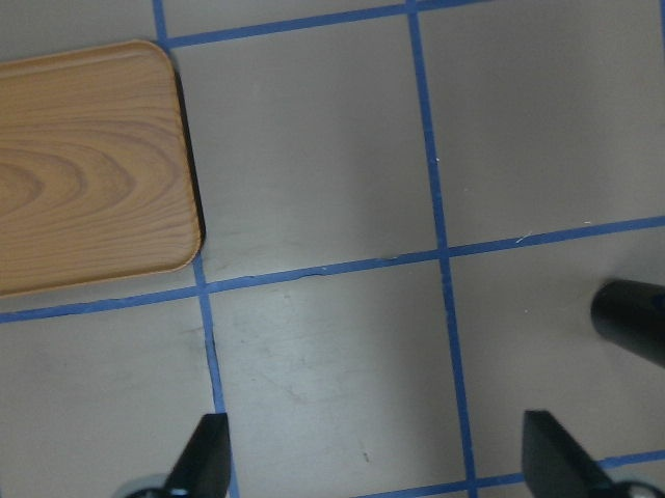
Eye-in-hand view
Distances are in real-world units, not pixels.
[request] Can you measure pixel (357, 299) to pixel (269, 299)?
[reply] ~0.088 m
[request] What distance separates pixel (45, 136) from the camera?
[reply] ~0.465 m
[request] Work out how far pixel (357, 299) is from the camera's viewpoint.
[reply] ~0.479 m
